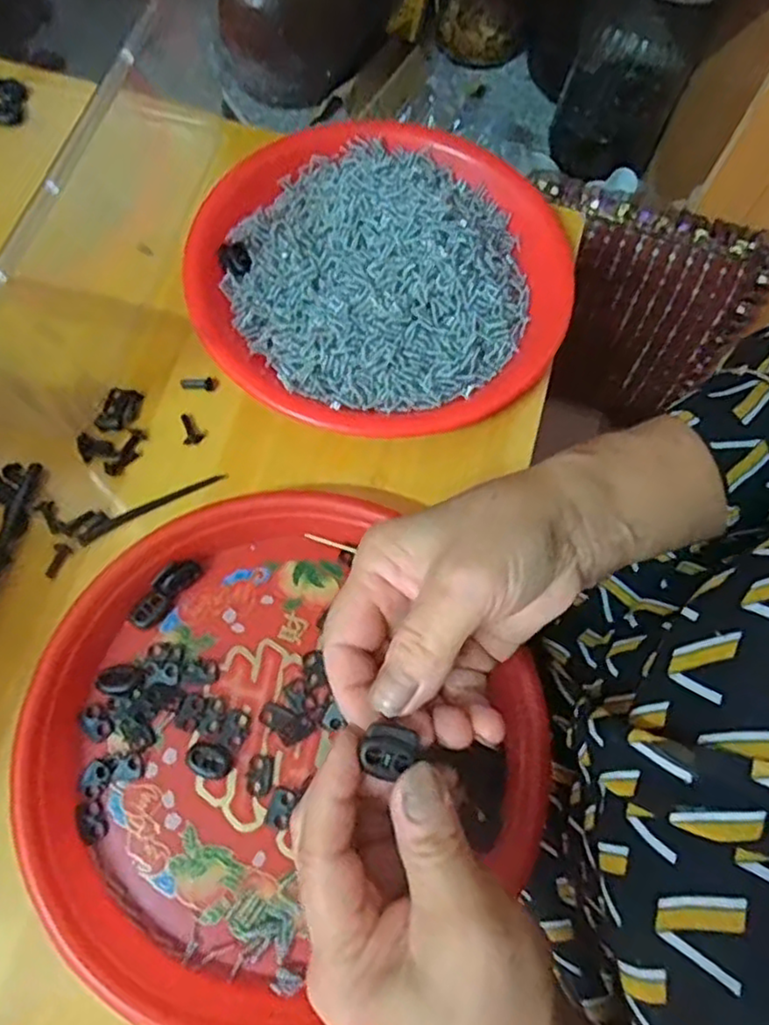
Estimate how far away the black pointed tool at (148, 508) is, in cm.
37.1
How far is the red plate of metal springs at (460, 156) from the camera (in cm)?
40.9
